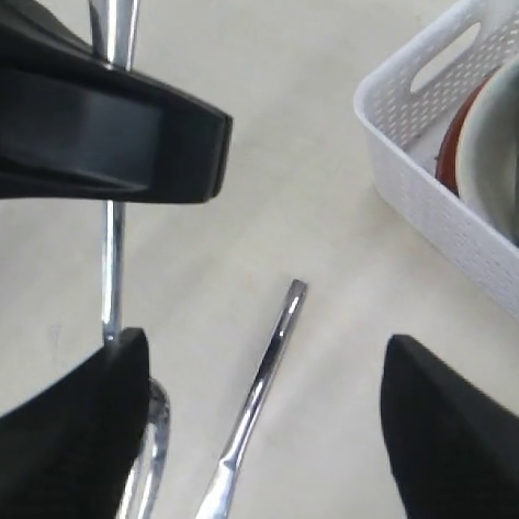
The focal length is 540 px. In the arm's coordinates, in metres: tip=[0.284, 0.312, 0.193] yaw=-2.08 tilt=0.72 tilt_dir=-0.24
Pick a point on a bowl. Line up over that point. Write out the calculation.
Bowl: pixel (484, 135)
Spot straight below the gripper: (327, 406)
Error right in the image ≈ 0.086 m
Error up in the image ≈ 0.126 m
Image right, in the arm's axes = (cos(yaw), sin(yaw)) = (cos(-2.08), sin(-2.08)) = (-0.487, -0.873)
Image up, in the arm's axes = (-sin(yaw), cos(yaw)) = (0.873, -0.487)
Move = error right · image right + error up · image up = 0.086 · (-0.487, -0.873) + 0.126 · (0.873, -0.487) = (0.068, -0.136) m
New position = tip + move = (0.284, 0.312) + (0.068, -0.136) = (0.352, 0.176) m
Length of the move = √(0.068² + (-0.136)²) = 0.152 m
Lined up before moving (within 0.02 m)? 0.152 ≥ 0.02, so no
